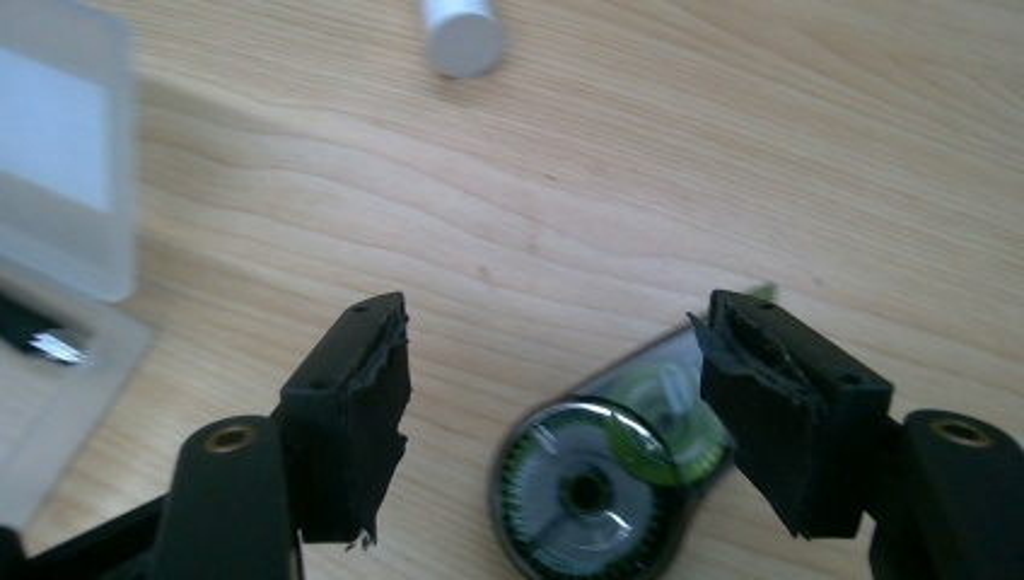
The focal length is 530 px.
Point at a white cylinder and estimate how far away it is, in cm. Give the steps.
Position in the image: (464, 32)
Endpoints: (426, 38), (503, 38)
Size in pixels = 503 − 426 = 77 px
Physical size ≈ 2.6 cm
Depth = focal length × physical size / size in pixels = 530 × 2.6 / 77 = 17.9 cm
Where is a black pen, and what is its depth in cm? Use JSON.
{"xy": [32, 332], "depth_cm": 15.4}
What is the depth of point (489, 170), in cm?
17.8
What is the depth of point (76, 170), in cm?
13.2
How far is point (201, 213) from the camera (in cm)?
17.2
